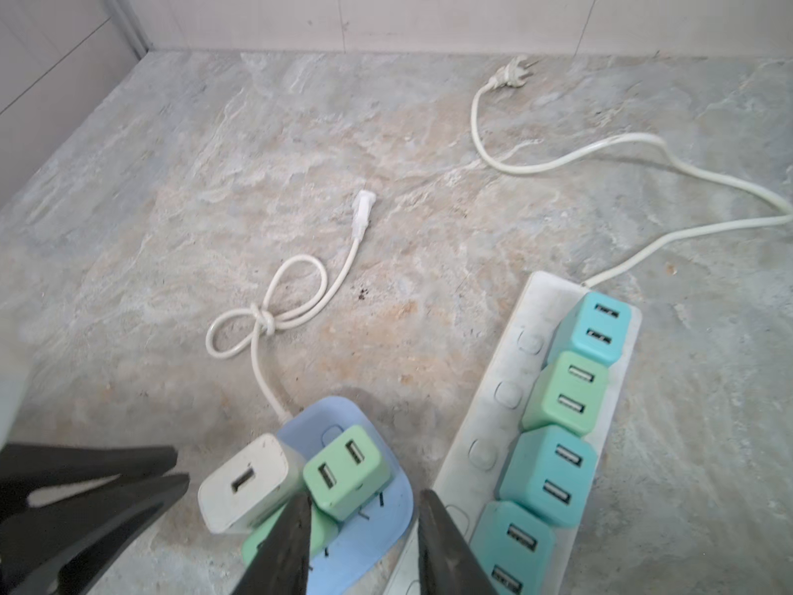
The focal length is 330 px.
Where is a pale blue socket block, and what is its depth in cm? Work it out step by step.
Location: (550, 465)
Opposite edges: (533, 512), (571, 433)
Size in pixels = √((571 − 533)² + (512 − 433)²) = 88 px
Physical size ≈ 4.1 cm
Depth = focal length × physical size ÷ size in pixels = 330 × 4.1 ÷ 88 = 15.4 cm
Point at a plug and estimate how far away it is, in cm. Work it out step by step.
Location: (246, 488)
Opposite edges: (229, 460), (270, 512)
Size in pixels = √((270 − 229)² + (512 − 460)²) = 66 px
Physical size ≈ 3.3 cm
Depth = focal length × physical size ÷ size in pixels = 330 × 3.3 ÷ 66 = 16.5 cm
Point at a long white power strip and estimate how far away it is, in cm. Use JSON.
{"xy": [464, 484], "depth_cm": 20.5}
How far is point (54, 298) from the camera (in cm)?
37.3
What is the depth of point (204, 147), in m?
0.46
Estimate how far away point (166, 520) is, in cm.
24.9
